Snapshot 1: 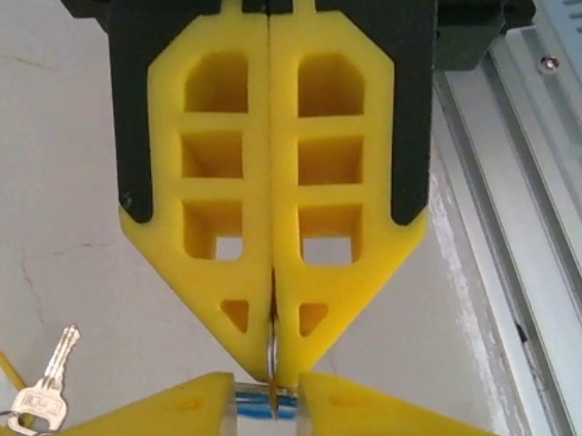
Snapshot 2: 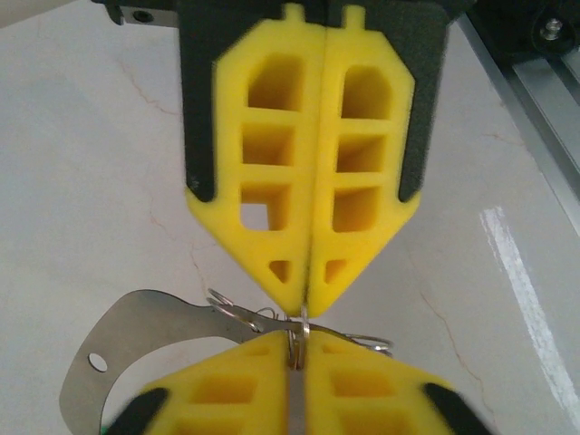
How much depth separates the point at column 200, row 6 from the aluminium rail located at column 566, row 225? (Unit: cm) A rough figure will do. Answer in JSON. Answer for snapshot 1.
{"estimate_cm": 20}

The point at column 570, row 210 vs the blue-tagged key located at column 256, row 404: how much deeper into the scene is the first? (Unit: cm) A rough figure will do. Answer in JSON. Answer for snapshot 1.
{"estimate_cm": 19}

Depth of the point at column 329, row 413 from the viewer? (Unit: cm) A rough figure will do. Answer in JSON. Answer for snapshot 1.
{"estimate_cm": 8}

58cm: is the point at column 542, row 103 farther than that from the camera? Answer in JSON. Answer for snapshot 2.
{"estimate": false}

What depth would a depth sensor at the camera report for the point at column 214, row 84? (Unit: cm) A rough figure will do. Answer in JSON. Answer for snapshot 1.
{"estimate_cm": 9}

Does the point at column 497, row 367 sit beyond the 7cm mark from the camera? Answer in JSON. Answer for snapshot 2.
{"estimate": true}

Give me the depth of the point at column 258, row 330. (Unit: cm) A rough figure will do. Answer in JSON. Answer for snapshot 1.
{"estimate_cm": 9}

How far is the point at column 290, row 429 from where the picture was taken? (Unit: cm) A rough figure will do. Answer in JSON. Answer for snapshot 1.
{"estimate_cm": 25}

